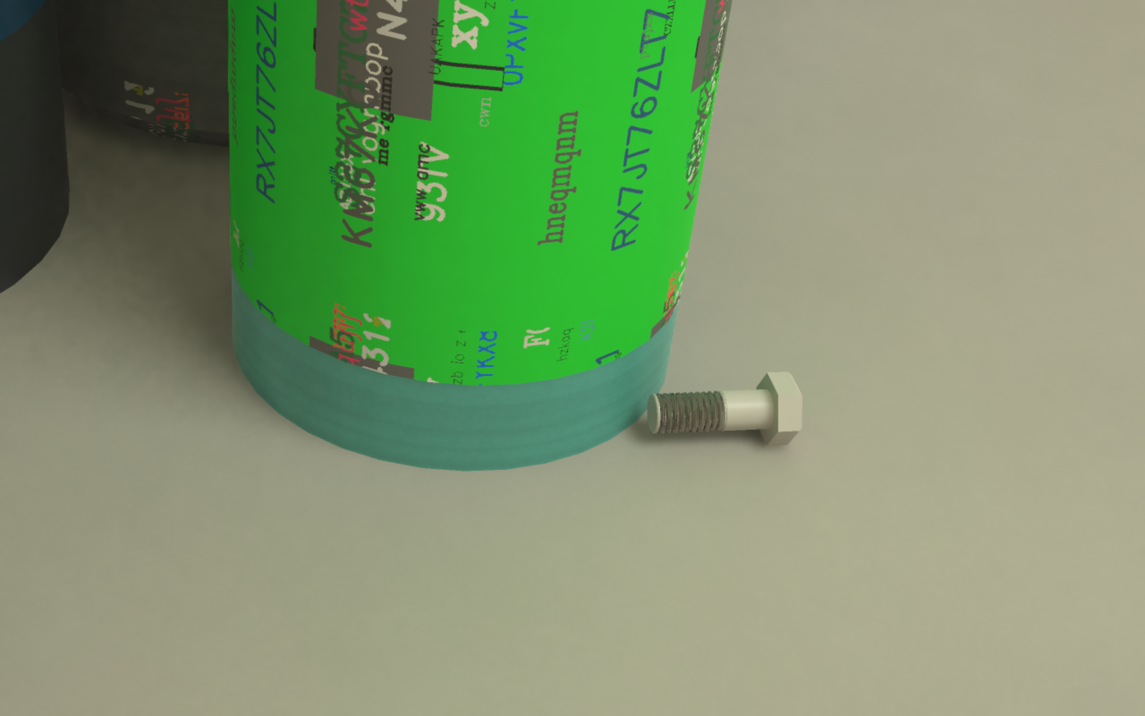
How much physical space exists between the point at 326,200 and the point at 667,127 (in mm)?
45

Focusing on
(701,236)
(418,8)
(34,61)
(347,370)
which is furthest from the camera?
(701,236)

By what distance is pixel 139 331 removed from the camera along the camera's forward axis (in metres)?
0.252

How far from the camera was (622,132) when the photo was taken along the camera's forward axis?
20.9cm

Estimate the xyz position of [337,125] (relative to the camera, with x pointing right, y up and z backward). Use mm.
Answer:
(-29, 29, -206)

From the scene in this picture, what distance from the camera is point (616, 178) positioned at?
213 mm

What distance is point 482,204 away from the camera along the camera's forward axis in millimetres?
208

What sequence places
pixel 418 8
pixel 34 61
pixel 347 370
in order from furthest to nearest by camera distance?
pixel 34 61 > pixel 347 370 > pixel 418 8

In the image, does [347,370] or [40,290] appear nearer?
[347,370]

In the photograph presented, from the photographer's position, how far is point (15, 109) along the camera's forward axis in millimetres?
245

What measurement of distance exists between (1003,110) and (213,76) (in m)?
0.164

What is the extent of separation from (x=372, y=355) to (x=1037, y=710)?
0.317 ft

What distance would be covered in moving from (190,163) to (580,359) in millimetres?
101

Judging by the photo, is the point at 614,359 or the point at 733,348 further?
the point at 733,348

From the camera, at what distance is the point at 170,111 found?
0.953ft

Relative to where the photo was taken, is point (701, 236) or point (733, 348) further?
point (701, 236)

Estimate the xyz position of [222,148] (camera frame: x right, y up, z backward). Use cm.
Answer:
(-6.3, 3.8, -30.0)

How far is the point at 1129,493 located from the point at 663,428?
7.0 centimetres

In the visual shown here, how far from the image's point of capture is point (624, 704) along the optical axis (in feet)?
0.658

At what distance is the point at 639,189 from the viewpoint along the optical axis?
217mm

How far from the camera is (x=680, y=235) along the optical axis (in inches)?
9.18

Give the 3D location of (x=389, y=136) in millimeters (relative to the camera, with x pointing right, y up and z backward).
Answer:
(-22, 27, -204)

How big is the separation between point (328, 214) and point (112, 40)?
9.4 centimetres
